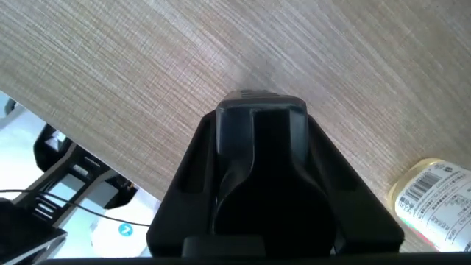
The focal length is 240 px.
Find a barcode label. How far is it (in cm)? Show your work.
Position in the image: (423, 186)
Edge pixels: (410, 197), (434, 174)
Size in the image = √((434 - 410)² + (197 - 174)²) = 33 px
Real size ≈ 2.5 cm
Depth = focal length · real size / size in the image = 240 · 2.5 / 33 = 18.2 cm
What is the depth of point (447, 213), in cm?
15.7
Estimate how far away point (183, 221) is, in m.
0.070
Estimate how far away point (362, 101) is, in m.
0.197
